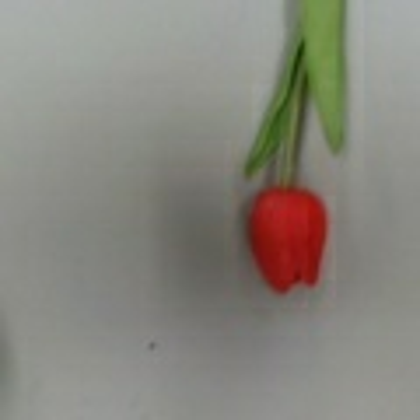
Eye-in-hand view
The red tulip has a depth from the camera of 22.0 cm.
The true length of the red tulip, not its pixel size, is 4.2 cm.
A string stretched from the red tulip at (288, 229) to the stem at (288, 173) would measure 2.6 cm.
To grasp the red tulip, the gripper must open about 3.0 cm.
